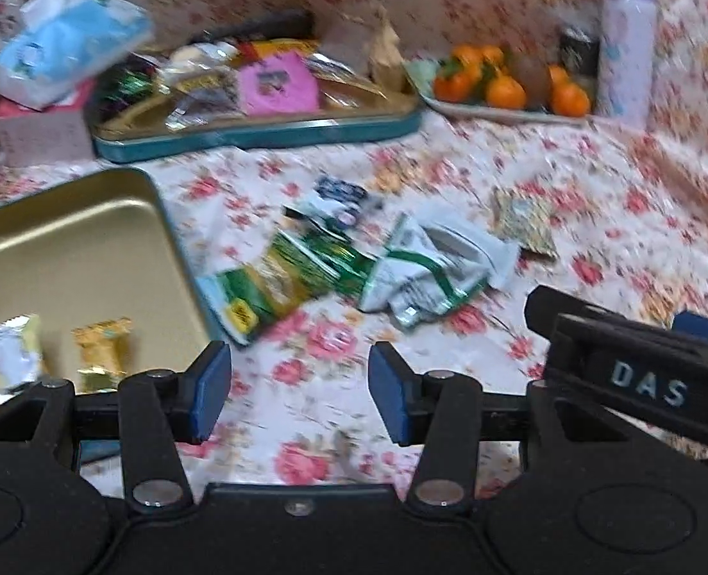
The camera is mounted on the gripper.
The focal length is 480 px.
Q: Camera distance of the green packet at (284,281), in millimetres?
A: 272
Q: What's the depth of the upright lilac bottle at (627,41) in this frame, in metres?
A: 0.382
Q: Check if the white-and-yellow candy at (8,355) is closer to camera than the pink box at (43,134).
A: Yes.
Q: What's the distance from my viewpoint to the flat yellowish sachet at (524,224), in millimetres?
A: 312
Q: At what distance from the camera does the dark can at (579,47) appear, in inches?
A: 17.2
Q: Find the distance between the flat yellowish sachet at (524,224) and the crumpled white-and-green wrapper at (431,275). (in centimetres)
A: 9.4
